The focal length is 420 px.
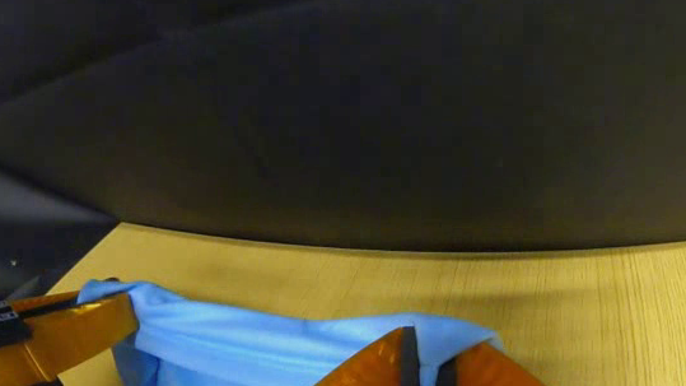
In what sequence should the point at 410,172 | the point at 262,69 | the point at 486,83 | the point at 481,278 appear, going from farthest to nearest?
the point at 481,278, the point at 410,172, the point at 262,69, the point at 486,83

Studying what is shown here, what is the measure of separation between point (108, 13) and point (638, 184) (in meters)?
0.308

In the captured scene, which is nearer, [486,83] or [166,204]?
[486,83]

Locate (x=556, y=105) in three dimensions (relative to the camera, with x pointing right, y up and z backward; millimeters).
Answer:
(89, 41, -151)

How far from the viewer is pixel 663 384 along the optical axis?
0.154 metres

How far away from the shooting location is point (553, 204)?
21.6 centimetres

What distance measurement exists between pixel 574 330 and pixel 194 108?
275 millimetres

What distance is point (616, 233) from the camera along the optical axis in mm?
234

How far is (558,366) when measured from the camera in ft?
0.661

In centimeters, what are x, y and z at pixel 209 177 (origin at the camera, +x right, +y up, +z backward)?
(-9.7, 1.0, -28.5)

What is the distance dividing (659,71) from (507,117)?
0.072 metres

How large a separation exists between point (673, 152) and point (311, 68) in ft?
0.600

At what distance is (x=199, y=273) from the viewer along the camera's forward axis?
41.1cm

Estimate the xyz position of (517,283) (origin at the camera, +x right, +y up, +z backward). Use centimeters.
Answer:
(12.2, -7.7, -26.9)

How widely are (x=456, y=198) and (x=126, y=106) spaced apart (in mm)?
221

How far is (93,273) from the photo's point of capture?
47.7 centimetres

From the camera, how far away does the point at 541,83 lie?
144 mm

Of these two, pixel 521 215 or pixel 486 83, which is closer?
pixel 486 83

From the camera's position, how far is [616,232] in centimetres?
23.2

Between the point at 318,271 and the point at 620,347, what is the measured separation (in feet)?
0.825

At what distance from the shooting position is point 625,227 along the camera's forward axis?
0.225 metres

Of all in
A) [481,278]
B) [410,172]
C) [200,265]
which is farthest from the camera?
[200,265]

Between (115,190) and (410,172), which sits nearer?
(410,172)
